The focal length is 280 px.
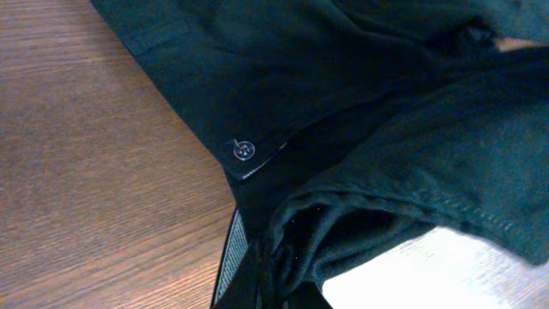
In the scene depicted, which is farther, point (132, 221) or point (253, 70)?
point (253, 70)

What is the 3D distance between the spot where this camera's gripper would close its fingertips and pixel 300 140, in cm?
14.0

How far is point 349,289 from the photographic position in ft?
0.78

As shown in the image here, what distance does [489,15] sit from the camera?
11.10 inches

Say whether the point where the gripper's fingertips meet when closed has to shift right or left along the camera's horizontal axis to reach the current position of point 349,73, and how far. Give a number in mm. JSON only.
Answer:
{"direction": "right", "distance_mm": 70}

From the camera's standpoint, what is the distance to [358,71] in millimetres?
259

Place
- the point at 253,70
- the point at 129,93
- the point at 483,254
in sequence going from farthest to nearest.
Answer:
the point at 483,254
the point at 253,70
the point at 129,93

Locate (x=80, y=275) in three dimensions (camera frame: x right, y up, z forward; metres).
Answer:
(-0.131, -0.081, 0.186)

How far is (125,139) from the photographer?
0.21 metres

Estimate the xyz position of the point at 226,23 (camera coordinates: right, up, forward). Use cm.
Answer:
(-4.2, 11.5, 24.2)

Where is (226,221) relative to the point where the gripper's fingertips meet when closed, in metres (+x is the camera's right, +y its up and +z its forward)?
(-0.038, -0.018, 0.126)

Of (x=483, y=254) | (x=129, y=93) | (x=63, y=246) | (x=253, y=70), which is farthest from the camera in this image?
(x=483, y=254)

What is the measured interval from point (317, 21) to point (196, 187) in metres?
0.18

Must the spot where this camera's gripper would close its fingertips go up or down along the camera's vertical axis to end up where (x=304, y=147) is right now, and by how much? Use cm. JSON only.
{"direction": "up", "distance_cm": 4.0}

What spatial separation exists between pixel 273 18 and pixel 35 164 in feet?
0.71

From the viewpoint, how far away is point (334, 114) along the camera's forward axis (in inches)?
9.39

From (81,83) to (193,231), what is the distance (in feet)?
0.47

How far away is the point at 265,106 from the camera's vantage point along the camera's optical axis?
0.767ft

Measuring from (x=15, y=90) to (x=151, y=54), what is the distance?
9.6cm

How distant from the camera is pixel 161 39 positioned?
0.751 feet

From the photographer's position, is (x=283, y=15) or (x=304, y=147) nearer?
(x=304, y=147)

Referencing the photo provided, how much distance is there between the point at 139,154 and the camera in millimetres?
213

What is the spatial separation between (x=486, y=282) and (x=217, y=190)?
290mm

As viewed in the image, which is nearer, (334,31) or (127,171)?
(127,171)

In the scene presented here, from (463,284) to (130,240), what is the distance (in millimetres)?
309

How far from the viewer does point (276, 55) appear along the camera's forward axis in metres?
0.25

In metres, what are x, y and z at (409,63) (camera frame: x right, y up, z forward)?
(0.129, 0.087, 0.265)
